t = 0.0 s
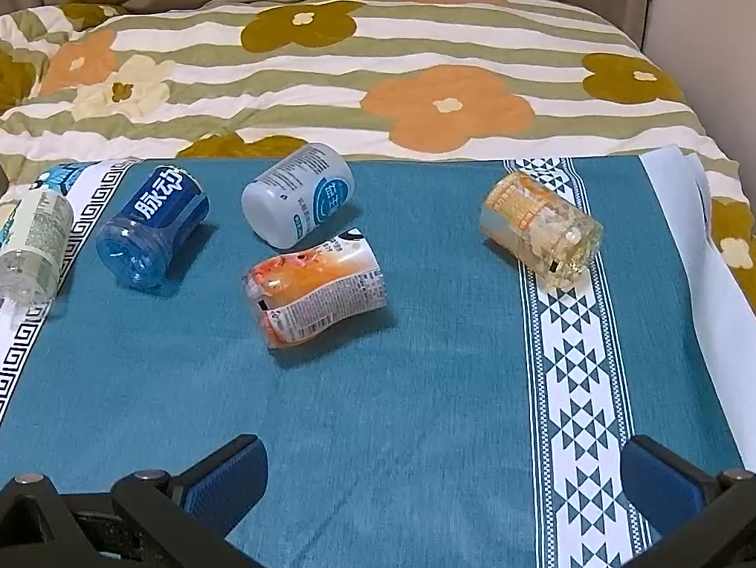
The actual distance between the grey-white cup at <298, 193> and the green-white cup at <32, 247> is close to 0.230m.
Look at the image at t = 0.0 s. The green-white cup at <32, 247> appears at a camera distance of 0.357m.
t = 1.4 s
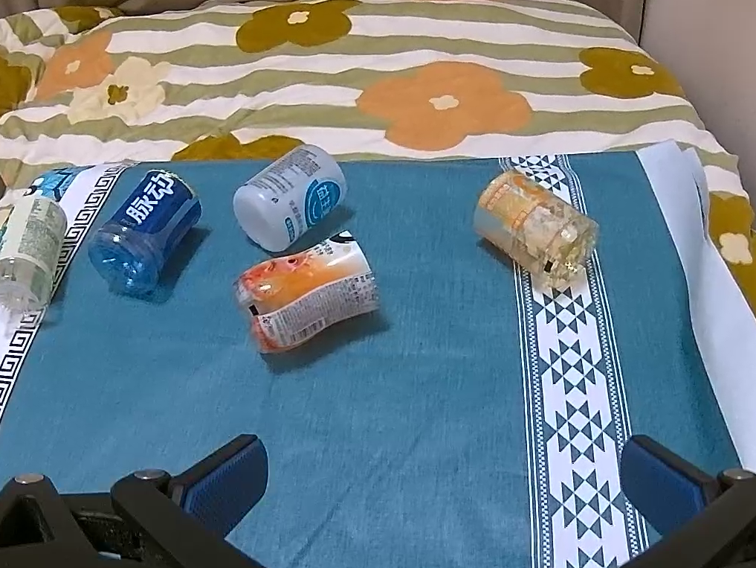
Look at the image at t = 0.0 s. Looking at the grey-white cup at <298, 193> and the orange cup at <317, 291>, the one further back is the grey-white cup.
